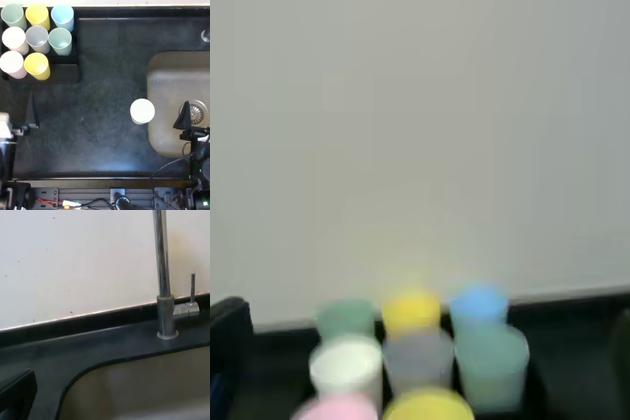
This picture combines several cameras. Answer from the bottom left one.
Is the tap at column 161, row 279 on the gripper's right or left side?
Right
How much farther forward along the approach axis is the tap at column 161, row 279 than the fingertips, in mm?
328mm
